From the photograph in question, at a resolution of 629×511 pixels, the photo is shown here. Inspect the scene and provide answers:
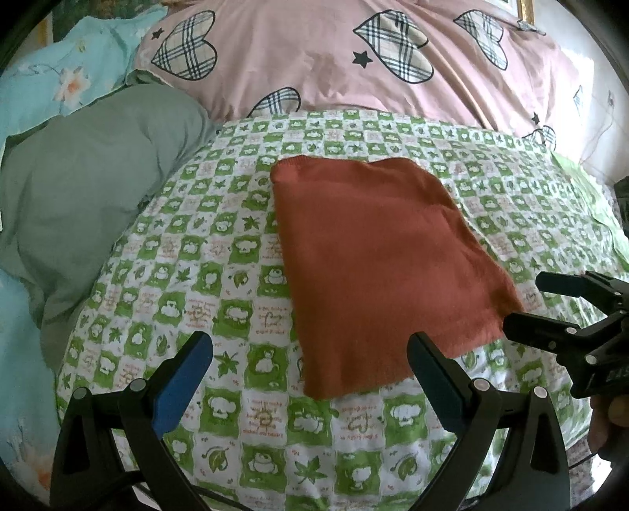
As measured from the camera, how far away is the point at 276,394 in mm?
188

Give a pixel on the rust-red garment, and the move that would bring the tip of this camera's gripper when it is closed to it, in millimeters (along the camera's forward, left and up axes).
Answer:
(377, 267), offset (94, -66, 31)

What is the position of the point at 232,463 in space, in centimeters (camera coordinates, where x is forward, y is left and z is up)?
(14.6, 6.5, -16.9)

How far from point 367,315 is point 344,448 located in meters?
0.12

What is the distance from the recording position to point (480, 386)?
6.2cm

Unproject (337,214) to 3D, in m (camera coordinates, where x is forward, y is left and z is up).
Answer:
(0.271, -0.032, 0.056)

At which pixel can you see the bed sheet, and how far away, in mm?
(220, 298), 254 mm

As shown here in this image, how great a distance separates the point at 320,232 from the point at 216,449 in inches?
9.34

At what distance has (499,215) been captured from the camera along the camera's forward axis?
1.029ft

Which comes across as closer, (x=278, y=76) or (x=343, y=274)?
(x=343, y=274)

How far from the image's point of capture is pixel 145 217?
0.35 meters

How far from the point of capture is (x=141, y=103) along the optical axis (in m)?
0.34

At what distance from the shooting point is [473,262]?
0.23 meters

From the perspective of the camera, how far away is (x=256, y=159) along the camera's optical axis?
411 mm

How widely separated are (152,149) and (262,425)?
48.1 centimetres

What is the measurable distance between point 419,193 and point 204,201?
1.082 feet

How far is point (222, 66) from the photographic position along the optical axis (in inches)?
15.64

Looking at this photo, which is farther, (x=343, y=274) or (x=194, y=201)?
(x=194, y=201)

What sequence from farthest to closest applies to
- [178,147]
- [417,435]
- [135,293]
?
1. [178,147]
2. [135,293]
3. [417,435]
